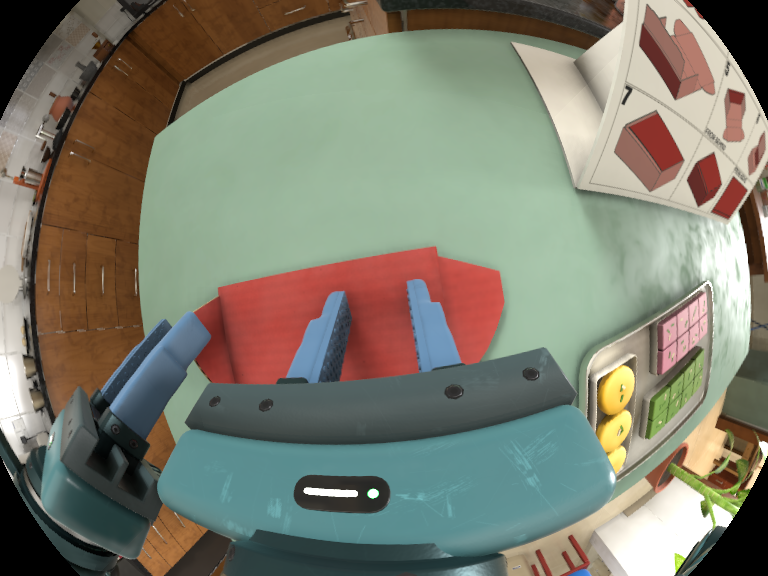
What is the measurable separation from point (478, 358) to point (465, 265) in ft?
0.197

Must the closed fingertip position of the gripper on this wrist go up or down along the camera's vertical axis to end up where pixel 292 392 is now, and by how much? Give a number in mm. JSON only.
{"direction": "down", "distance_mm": 22}

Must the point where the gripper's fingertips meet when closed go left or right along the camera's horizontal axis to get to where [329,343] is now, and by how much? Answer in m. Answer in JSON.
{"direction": "left", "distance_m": 0.020}

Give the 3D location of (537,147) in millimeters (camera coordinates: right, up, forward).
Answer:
(122, 112, 153)

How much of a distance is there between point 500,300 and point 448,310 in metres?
0.035

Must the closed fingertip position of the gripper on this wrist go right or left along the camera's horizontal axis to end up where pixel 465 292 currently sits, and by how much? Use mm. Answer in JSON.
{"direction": "right", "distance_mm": 54}

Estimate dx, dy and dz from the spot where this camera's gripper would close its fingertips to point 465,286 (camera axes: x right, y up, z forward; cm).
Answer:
(5.4, 0.8, 0.0)

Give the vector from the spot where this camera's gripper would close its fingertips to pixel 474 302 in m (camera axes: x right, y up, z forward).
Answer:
(0.060, -0.002, -0.001)

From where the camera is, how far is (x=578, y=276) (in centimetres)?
14.8

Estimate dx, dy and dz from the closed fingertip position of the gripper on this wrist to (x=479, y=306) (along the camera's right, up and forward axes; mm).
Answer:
(64, -4, -1)

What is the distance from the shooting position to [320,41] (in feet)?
3.476

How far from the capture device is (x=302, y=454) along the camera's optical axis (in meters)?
0.045

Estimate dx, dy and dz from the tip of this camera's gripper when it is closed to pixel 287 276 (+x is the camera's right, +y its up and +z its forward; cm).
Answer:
(-6.2, 1.5, 1.0)

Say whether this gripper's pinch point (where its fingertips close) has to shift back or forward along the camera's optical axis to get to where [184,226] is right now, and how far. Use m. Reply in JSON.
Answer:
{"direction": "forward", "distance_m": 0.026}

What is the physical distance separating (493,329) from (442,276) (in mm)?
48

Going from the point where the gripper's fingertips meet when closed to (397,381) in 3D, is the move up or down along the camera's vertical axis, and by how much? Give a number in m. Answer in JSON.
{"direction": "down", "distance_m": 0.017}

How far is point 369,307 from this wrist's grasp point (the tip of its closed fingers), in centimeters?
0.9

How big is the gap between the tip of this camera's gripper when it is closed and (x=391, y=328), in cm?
2.0

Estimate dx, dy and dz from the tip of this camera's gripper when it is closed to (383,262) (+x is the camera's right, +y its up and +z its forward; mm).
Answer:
(3, 23, 5)

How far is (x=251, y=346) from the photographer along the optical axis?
0.537 feet
